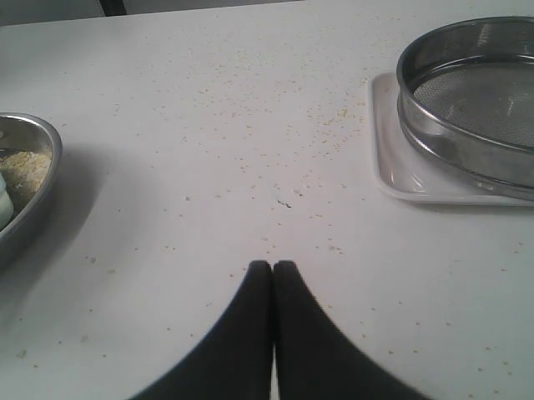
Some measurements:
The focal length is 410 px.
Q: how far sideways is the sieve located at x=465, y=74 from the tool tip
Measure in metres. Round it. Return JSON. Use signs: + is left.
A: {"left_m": -0.20}
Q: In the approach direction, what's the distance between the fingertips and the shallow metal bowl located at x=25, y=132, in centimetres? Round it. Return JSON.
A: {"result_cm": 28}
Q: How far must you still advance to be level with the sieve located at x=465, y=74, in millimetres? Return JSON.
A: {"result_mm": 321}
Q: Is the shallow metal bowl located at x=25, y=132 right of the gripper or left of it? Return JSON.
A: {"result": "left"}
